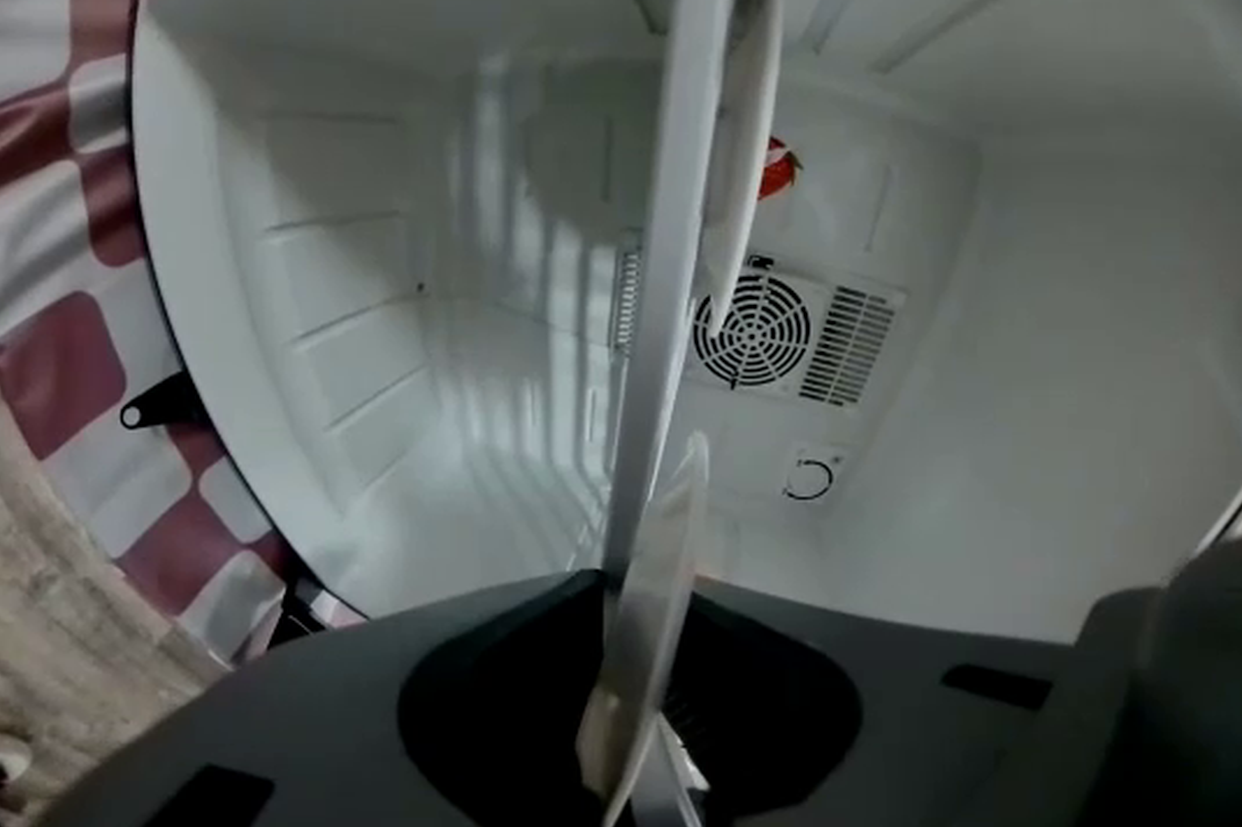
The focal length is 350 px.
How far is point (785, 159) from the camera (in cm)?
13.0
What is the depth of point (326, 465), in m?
0.19
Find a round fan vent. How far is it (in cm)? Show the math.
Position in the image: (757, 344)
Edges: (705, 363), (801, 302)
Apparent span = √((801 - 705)² + (363 - 302)²) = 114 px
Real span ≈ 7.9 cm
Distance from the camera = focal length · real span / apparent span = 350 · 7.9 / 114 = 24.3 cm
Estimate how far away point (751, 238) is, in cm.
20.4
